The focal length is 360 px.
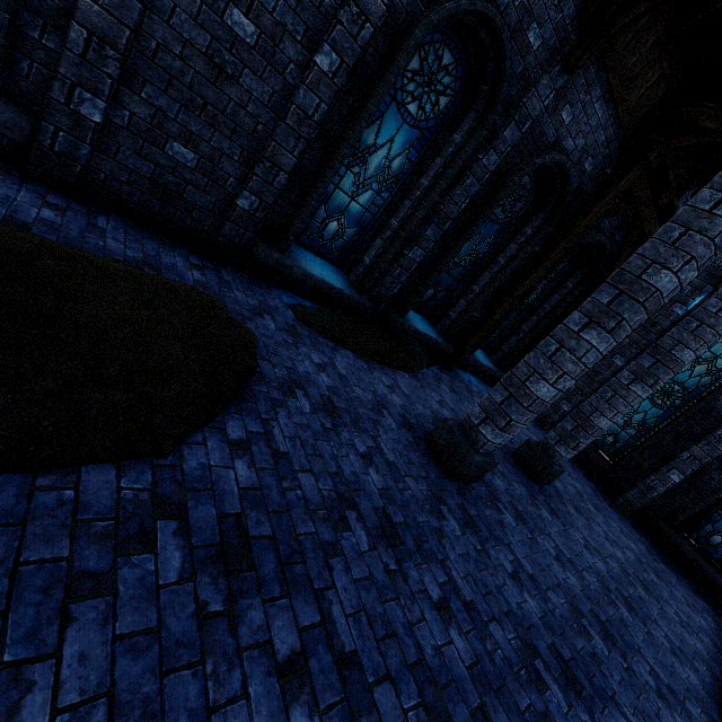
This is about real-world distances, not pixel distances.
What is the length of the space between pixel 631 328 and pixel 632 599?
4.44m

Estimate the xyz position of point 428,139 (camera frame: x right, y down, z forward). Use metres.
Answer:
(1.11, -3.66, 5.96)

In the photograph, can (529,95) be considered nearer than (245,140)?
No

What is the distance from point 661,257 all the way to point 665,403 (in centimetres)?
838

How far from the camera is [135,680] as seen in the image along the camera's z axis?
1.53 metres

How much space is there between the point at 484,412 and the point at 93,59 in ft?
18.7

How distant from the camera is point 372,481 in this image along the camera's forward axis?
3664 millimetres

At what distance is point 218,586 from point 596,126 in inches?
352

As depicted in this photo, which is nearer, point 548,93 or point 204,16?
point 204,16

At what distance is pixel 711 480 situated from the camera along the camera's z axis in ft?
28.9

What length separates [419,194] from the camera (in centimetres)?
604

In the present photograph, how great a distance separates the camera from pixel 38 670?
1386mm

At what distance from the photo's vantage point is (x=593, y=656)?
12.4ft

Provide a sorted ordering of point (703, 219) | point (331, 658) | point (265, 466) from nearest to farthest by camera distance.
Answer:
point (331, 658) < point (265, 466) < point (703, 219)

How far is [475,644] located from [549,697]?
0.80m

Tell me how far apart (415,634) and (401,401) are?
3449 millimetres

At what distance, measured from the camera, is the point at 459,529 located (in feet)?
13.1

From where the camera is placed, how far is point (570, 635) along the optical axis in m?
3.79

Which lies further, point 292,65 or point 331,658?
point 292,65

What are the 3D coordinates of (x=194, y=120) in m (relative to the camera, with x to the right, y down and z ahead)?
(-1.95, -2.83, 4.23)

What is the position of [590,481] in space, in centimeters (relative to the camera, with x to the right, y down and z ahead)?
(641, 336, 1009)

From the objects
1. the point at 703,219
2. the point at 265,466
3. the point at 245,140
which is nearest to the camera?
the point at 265,466

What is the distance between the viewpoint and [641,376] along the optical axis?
6.14 m
